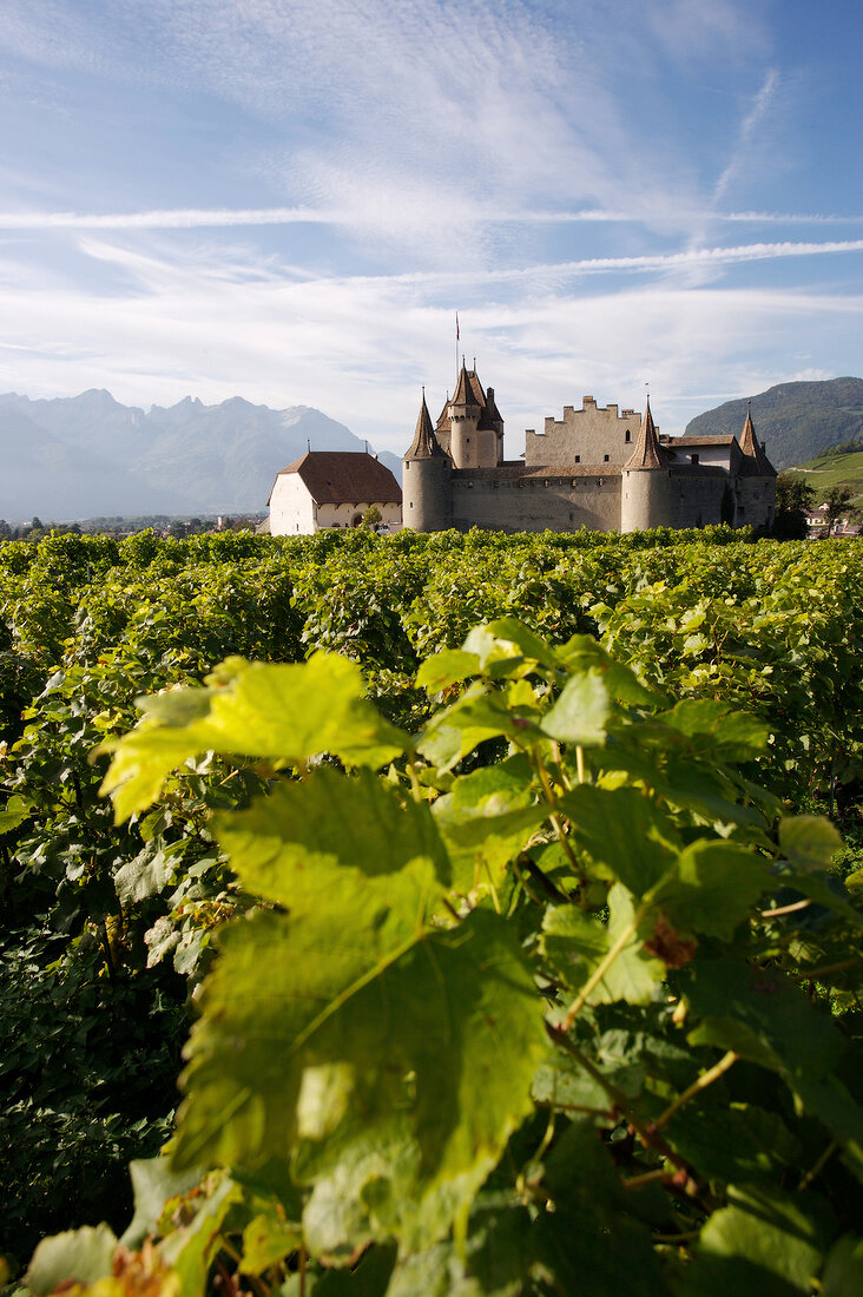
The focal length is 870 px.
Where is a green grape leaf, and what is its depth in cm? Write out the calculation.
Location: (366, 1059)
Edges: (190, 1055), (538, 1061)
Apparent span = sqrt((538 - 190)^2 + (1061 - 1055)^2) = 348 px
Physical span ≈ 13.0 cm
Distance = focal length * physical span / apparent span = 870 * 13.0 / 348 = 32.5 cm
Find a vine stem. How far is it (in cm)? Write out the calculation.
Location: (600, 1080)
Edges: (548, 1022), (651, 1144)
Apparent span = sqrt((651 - 548)^2 + (1144 - 1022)^2) = 160 px
Physical span ≈ 6.0 cm
Distance = focal length * physical span / apparent span = 870 * 6.0 / 160 = 32.6 cm
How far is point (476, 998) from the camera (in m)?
0.33
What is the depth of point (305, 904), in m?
0.33
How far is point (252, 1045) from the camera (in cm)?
32.4
